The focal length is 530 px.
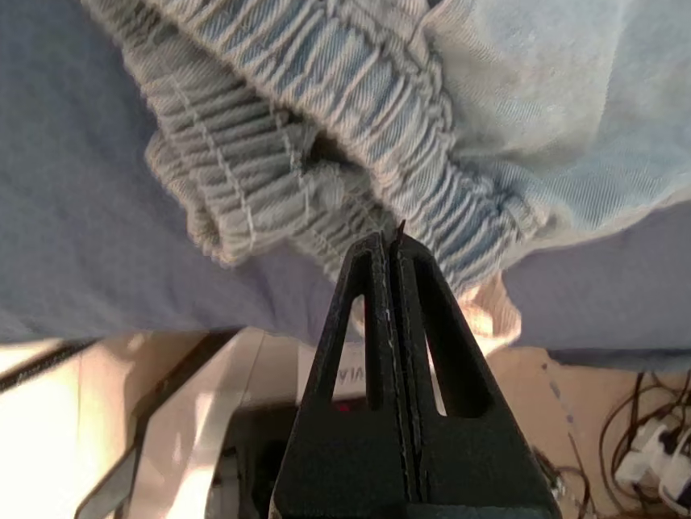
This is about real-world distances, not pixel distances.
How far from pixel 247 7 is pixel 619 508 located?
1.42m

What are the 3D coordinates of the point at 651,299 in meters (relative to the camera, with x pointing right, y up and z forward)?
(0.205, -0.027, 0.354)

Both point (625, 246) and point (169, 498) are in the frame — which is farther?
point (169, 498)

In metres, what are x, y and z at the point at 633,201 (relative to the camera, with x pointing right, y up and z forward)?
(0.119, 0.024, 0.220)

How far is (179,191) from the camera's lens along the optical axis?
7.04 inches

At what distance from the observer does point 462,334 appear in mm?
99

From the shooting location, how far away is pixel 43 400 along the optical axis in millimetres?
748

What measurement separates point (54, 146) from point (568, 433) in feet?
3.82

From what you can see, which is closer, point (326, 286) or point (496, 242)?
point (496, 242)

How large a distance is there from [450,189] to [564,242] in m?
0.06

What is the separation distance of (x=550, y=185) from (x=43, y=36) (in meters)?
0.20

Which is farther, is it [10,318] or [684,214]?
[684,214]

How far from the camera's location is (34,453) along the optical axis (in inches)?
29.68

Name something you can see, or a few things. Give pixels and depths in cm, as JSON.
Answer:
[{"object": "gathered waistband", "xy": [323, 102], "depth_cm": 15.5}]

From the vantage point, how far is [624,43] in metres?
0.24

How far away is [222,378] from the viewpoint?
584 millimetres

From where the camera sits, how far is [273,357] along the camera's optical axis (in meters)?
0.60

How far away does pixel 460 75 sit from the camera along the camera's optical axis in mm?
182
